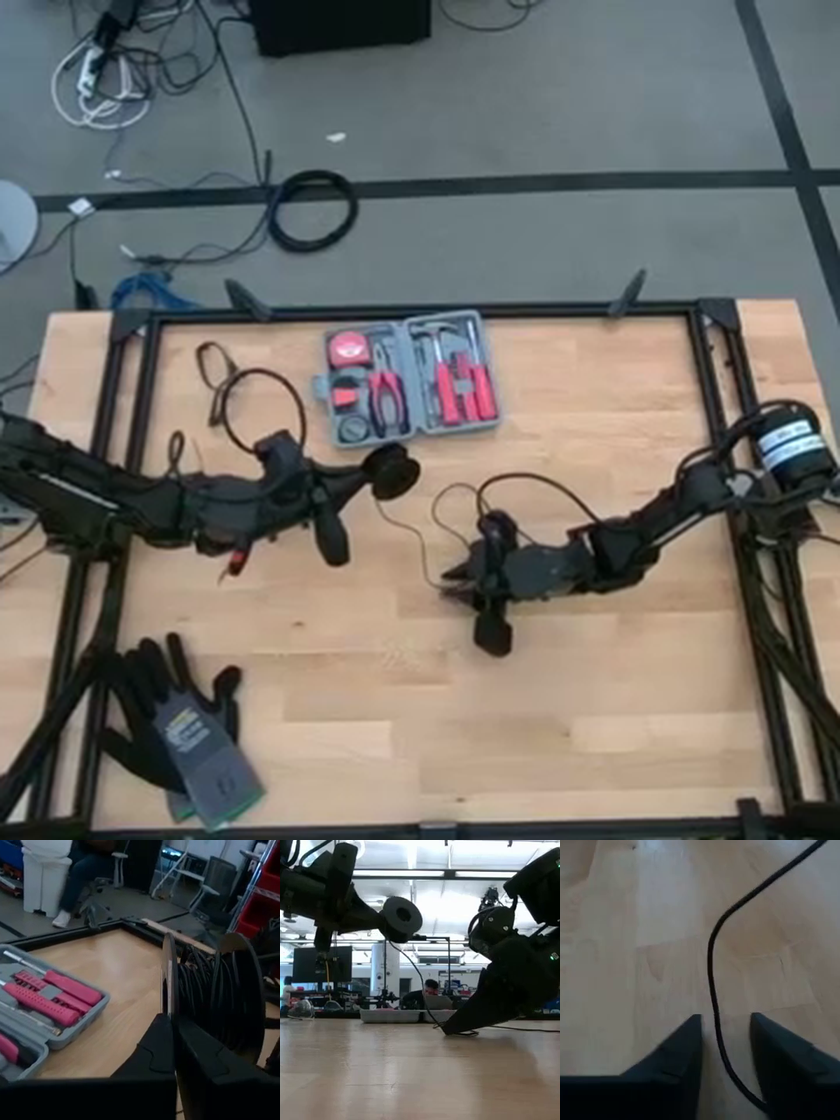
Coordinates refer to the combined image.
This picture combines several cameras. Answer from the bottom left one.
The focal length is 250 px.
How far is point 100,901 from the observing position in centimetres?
335.7

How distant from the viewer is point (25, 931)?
90.12 inches

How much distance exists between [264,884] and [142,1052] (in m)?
1.84

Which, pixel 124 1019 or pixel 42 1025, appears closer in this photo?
pixel 42 1025

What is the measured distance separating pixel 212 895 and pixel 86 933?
2.81 m

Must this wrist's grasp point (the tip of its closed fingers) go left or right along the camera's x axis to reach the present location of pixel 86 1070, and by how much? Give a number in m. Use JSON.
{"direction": "left", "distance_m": 0.074}

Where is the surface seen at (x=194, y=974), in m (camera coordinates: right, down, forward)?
(0.028, -0.003, 0.128)

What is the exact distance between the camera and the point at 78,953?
50.9 cm

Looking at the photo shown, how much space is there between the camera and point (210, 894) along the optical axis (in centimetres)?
303.9

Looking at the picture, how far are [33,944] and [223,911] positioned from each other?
2965mm

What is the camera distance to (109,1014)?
372 millimetres

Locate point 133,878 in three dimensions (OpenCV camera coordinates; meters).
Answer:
(-0.099, -1.582, 3.944)

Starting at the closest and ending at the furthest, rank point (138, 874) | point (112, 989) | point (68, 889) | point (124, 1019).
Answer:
point (124, 1019), point (112, 989), point (68, 889), point (138, 874)

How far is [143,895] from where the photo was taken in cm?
427.7

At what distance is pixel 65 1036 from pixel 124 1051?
7.9 centimetres

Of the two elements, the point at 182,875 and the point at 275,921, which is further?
the point at 182,875

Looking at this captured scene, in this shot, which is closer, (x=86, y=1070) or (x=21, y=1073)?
(x=21, y=1073)

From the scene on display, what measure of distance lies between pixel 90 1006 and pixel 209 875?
3.30 metres

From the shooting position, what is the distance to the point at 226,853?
12.168 ft

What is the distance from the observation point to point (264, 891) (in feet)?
5.26

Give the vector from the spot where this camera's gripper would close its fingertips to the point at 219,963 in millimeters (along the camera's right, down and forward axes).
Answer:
(26, -29, 21)

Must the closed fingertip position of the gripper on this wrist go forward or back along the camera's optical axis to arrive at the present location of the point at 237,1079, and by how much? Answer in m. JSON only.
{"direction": "back", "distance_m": 0.053}

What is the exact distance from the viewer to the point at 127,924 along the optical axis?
68.8cm

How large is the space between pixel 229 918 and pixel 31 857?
2.13 meters

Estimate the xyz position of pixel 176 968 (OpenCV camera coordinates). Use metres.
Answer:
(0.017, -0.005, 0.116)

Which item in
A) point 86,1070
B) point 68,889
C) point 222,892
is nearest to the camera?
point 86,1070

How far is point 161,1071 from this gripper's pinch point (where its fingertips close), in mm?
50
